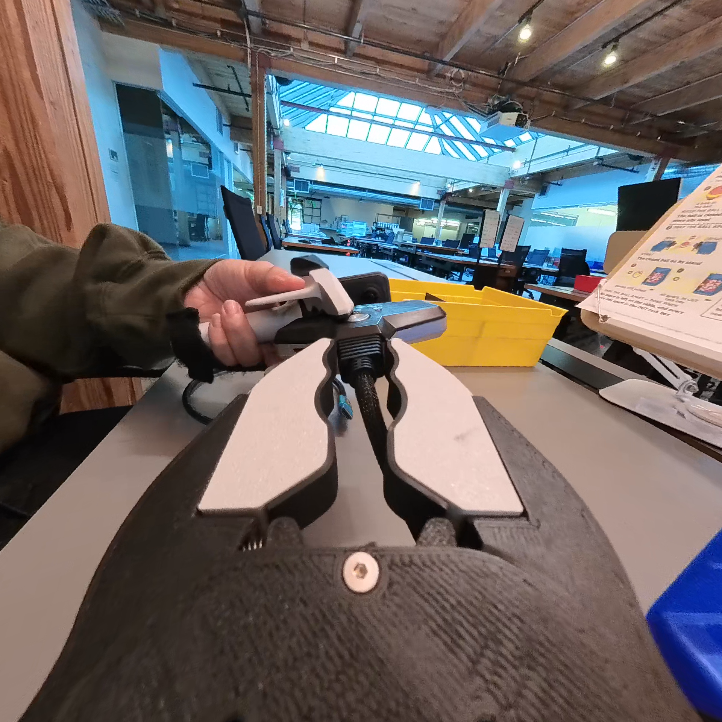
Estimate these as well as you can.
- Distance between pixel <432, 102> and pixel <400, 458> please
Give it in inches. Roughly is fine. Write numbers in words.
- Two hundred forty-four inches
- pixel <578, 513> further than 5 inches from cam
Return a boolean.
- False
- Which sits closer to the camera, pixel <181, 439> or pixel <400, 458>, in this frame?
- Pixel <400, 458>
- What's the z-distance of pixel <283, 531> from the camera (inches)? Roughly is fine. Write numbers in words.
- Two inches
- Could you work out the distance between pixel <578, 513> and pixel <579, 636> (inches)? Roughly is fine. Write numbers in words.
- One inch
- I want to know how far pixel <181, 439> is from pixel <122, 286>. Give it in inches. Roughly is fine. Write numbers in words.
- Six inches
- From where this photo was taken, how far away is pixel <122, 286> (inches)? Roughly is fine. Write numbers in words.
- Ten inches
- Pixel <432, 102> is how far from the camera (inches)? Roughly is fine. Write numbers in words.
- One hundred eighty-four inches
